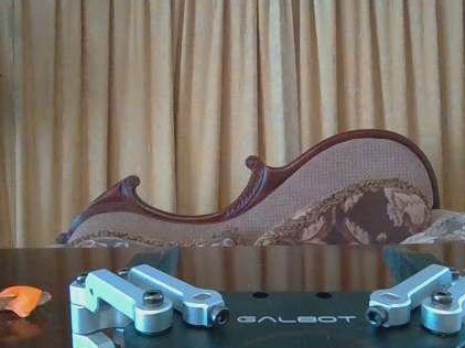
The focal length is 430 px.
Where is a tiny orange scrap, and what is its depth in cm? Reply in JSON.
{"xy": [18, 301], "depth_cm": 43.7}
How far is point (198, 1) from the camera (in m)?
2.521
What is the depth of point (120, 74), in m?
2.529
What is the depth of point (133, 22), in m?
2.532
